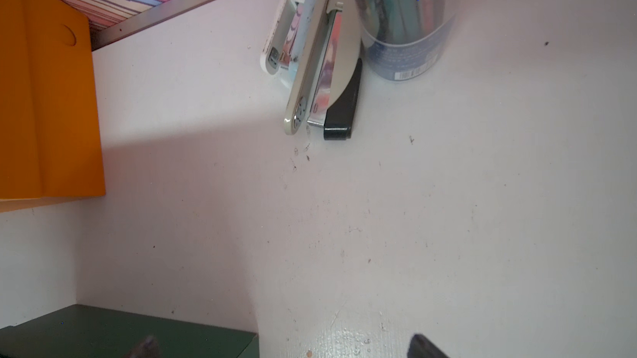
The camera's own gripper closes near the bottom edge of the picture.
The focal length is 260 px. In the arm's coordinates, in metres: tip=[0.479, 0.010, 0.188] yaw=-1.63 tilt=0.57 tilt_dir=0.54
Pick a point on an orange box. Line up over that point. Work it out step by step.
Orange box: at (15, 137)
Spot straight below the gripper: (347, 257)
Offset right in the picture ≈ -0.366 m
Offset up in the picture ≈ 0.119 m
Picture right, in the arm's axes = (cos(yaw), sin(yaw)) = (cos(-1.63), sin(-1.63)) = (-0.059, -0.998)
Picture up, in the arm's axes = (-sin(yaw), cos(yaw)) = (0.998, -0.059)
Move = offset right × picture right + offset up × picture up = -0.366 × (-0.059, -0.998) + 0.119 × (0.998, -0.059) = (0.140, 0.358) m
Target = tip + move = (0.479, 0.010) + (0.140, 0.358) = (0.619, 0.368) m
Distance to move = √(0.140² + 0.358²) = 0.384 m
Lined up before the move (within 0.02 m)? 0.384 ≥ 0.02, so no
